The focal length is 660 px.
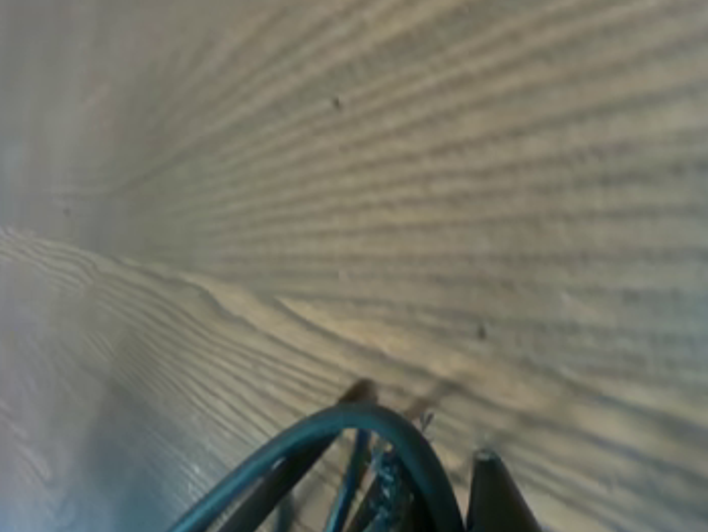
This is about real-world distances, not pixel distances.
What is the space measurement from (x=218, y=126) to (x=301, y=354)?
13.6 cm

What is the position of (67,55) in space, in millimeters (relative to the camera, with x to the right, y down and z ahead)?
(-252, -190, 631)

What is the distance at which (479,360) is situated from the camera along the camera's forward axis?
0.553 ft

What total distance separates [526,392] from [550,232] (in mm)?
39

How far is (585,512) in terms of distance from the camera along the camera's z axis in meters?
0.138

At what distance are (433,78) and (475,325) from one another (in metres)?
0.075

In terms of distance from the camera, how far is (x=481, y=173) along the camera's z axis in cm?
17.3

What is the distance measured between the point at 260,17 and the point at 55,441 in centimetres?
37.5

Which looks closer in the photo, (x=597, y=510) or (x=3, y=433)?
(x=597, y=510)

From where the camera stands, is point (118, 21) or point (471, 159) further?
point (118, 21)

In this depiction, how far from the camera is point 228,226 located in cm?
30.5

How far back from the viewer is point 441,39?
191mm

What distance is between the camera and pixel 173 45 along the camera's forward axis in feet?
1.279

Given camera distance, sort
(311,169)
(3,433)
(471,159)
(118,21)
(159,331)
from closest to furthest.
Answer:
(471,159)
(311,169)
(159,331)
(118,21)
(3,433)

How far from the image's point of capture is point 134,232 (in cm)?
41.5

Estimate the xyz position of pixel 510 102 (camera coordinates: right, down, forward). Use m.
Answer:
(0.041, -0.042, 0.166)

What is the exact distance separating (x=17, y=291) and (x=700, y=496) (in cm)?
71.2

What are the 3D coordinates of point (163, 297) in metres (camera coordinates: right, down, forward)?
(-0.097, 0.016, 0.366)

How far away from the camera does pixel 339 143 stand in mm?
233

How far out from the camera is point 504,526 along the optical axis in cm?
6.8

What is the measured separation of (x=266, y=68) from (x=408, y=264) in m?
0.134

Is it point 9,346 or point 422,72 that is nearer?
point 422,72

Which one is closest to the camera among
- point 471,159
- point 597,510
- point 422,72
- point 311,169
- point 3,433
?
point 597,510
